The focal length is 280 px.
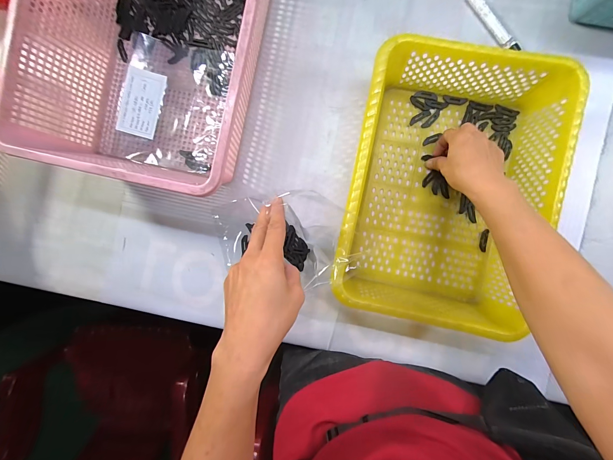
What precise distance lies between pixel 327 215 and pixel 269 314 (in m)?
0.25

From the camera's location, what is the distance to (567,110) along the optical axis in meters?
0.35

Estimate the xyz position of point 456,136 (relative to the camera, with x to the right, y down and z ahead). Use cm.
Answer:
(19.7, -12.2, 36.5)

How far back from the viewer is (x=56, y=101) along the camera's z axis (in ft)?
1.38

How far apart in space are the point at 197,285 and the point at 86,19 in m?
0.45

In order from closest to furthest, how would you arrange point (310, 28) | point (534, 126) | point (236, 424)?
1. point (236, 424)
2. point (534, 126)
3. point (310, 28)

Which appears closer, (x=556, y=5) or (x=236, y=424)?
(x=236, y=424)

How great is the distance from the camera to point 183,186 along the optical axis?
1.110 feet

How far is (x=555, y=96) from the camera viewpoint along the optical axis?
1.191 ft

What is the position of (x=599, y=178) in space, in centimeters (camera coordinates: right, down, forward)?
(43.9, -7.8, 41.6)

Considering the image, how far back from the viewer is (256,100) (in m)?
0.46

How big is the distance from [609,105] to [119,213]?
2.607 ft

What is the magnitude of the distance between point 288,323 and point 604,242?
19.66 inches

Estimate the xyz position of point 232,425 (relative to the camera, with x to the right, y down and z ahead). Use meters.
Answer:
(-0.057, 0.151, 0.214)

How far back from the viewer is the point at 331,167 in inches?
17.66

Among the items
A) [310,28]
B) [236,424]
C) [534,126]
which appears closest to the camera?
[236,424]

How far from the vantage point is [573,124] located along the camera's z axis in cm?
33.8

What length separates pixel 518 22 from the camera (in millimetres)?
421

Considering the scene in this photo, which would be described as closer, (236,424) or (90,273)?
(236,424)

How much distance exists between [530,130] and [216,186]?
0.44m

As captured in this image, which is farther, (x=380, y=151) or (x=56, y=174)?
(x=56, y=174)

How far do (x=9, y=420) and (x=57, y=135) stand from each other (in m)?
0.79

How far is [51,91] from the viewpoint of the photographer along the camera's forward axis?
1.356 feet
